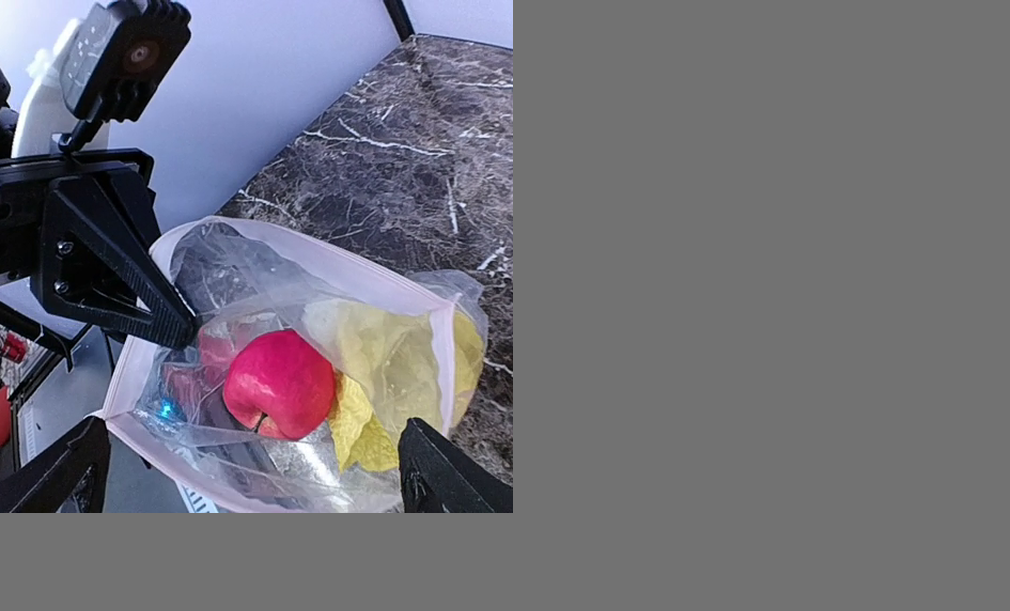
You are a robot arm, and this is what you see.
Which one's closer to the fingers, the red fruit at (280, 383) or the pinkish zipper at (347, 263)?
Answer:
the pinkish zipper
